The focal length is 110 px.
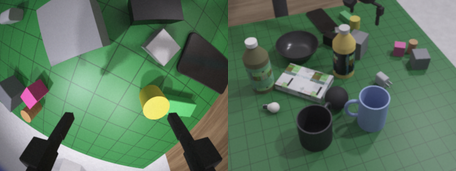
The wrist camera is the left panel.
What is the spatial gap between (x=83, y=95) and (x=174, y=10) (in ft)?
0.589

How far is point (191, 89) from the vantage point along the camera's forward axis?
0.162 m

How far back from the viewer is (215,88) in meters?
0.149

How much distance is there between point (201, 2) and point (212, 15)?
30 millimetres

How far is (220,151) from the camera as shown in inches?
6.61

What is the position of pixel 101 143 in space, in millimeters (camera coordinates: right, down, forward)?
(-31, 130, 226)

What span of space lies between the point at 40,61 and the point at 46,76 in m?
0.028

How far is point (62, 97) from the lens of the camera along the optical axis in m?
0.185

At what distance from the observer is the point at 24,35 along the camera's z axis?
0.467 ft

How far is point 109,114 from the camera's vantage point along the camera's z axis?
191mm

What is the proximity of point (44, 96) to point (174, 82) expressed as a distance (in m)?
0.242

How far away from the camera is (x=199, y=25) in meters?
0.119

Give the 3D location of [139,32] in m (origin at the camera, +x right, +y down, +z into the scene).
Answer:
(0.034, -0.073, 0.136)

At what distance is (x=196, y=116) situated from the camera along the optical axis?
7.30 inches

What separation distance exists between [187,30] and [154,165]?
234.1cm

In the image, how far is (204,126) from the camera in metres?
0.280

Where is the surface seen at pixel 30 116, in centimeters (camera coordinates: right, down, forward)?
(-15.8, 5.7, 15.9)

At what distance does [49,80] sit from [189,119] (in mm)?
290
